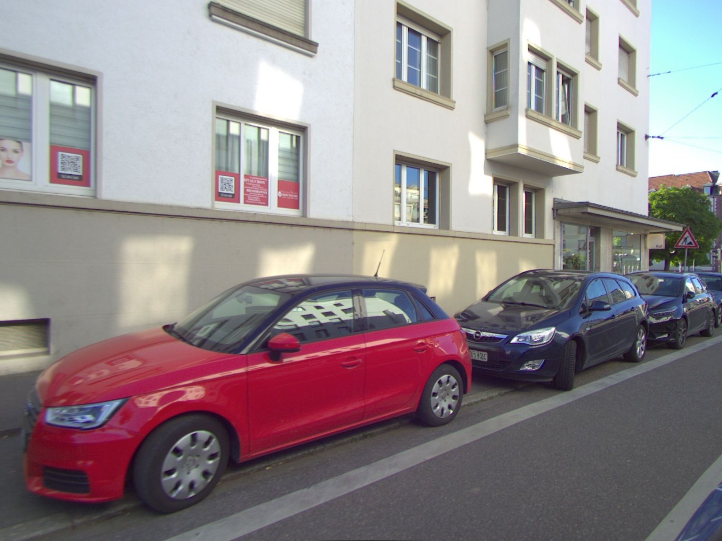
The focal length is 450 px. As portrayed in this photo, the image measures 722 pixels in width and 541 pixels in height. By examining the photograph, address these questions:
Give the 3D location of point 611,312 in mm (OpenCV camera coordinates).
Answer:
(3652, 591, 6461)

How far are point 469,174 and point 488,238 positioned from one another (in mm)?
1712

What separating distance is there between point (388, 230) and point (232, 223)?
3.47 meters

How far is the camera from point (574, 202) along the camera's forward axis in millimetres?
13383

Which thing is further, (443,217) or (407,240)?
(443,217)

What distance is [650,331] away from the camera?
773cm

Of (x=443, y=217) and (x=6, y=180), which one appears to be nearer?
(x=6, y=180)

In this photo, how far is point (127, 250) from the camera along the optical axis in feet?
20.7

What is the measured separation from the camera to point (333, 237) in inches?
336

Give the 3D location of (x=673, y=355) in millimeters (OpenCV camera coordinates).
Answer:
(5480, 1429, 7763)

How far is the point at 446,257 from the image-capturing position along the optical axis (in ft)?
34.9

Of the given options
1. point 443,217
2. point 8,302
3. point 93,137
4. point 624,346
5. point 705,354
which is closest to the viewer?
point 8,302

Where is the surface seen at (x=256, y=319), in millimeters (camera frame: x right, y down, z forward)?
(-817, 370, 3520)

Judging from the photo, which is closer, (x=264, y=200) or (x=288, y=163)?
(x=264, y=200)

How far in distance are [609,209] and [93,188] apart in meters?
14.0

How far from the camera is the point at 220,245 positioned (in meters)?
7.13

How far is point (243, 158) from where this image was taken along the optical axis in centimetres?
763

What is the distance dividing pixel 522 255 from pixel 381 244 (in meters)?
5.39

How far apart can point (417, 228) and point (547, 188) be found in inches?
236

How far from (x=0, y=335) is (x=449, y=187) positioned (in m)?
8.79

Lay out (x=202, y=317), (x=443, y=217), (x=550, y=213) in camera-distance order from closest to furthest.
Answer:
(x=202, y=317) < (x=443, y=217) < (x=550, y=213)

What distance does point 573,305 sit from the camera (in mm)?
6003

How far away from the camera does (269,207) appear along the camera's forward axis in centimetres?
797
